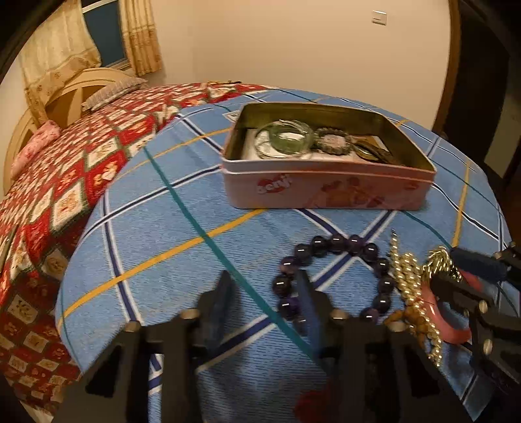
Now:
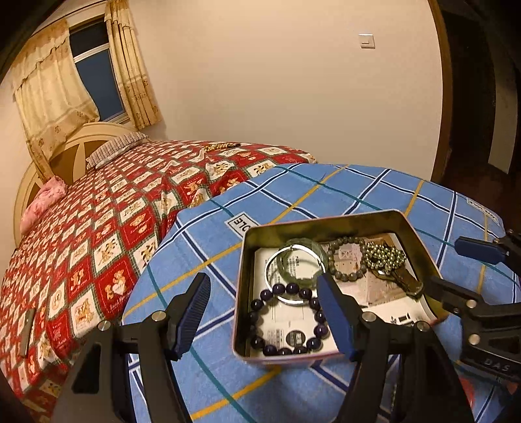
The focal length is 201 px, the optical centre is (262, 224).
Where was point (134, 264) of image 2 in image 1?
[128, 154]
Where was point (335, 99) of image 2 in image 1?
[339, 63]
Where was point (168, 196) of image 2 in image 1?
[169, 108]
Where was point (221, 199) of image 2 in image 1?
[221, 103]
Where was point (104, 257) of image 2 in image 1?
[98, 155]
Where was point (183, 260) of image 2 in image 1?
[179, 136]
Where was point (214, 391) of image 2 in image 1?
[189, 229]
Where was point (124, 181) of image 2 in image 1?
[123, 111]
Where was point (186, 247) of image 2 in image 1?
[184, 128]
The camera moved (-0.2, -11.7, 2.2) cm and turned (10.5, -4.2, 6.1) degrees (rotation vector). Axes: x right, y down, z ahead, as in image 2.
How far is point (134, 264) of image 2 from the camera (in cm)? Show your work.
Match in image 1: (128, 154)
Lens distortion: too large to triangulate
Depth ≈ 30.1 cm
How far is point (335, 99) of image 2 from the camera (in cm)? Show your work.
Match in image 1: (339, 63)
Lens distortion: too large to triangulate
Depth ≈ 103.2 cm
